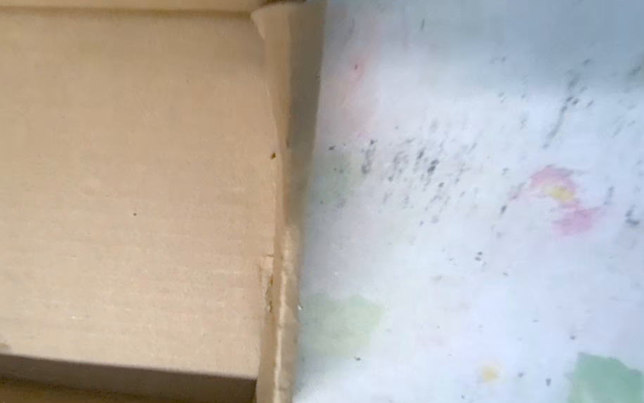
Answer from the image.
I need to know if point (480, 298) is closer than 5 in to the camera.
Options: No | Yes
No
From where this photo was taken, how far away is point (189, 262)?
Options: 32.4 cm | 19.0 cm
19.0 cm
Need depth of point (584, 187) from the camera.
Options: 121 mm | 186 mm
186 mm
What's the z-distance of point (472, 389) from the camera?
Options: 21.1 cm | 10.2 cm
21.1 cm
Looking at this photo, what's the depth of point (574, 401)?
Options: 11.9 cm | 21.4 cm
21.4 cm
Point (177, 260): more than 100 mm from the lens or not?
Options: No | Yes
Yes
